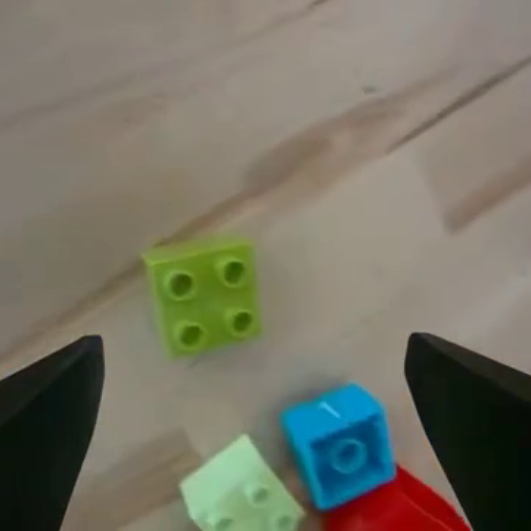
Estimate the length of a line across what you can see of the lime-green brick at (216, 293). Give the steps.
Real size ≈ 3.1 cm
Opposite edges: (156, 305), (257, 285)
Size in pixels = √((257 - 156)² + (305 - 285)²) = 103 px
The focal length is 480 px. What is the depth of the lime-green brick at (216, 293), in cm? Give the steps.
Distance = focal length · real size / size in pixels = 480 · 3.1 / 103 = 14.4 cm
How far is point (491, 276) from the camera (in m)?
0.198
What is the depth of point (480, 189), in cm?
18.6
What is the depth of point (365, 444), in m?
0.174
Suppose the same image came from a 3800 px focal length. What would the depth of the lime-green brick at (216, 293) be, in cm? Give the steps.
Distance = focal length · real size / size in pixels = 3800 · 3.1 / 103 = 114.4 cm
